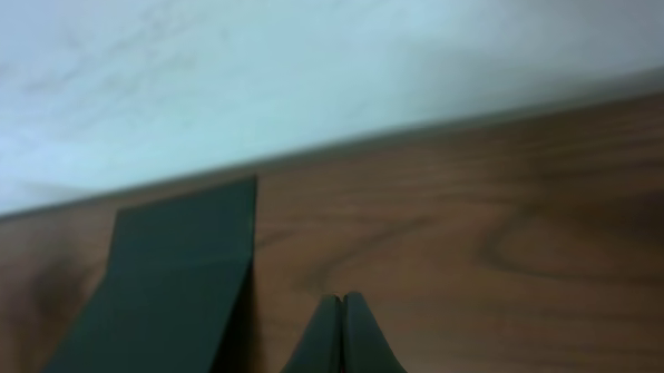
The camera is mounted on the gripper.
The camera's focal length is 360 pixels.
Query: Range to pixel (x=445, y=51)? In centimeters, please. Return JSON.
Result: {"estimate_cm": 23.6}
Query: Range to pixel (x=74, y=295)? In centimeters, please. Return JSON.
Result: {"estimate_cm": 41.2}
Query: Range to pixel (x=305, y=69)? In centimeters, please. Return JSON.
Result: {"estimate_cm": 26.0}
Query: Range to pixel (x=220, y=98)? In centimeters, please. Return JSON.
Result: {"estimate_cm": 29.3}
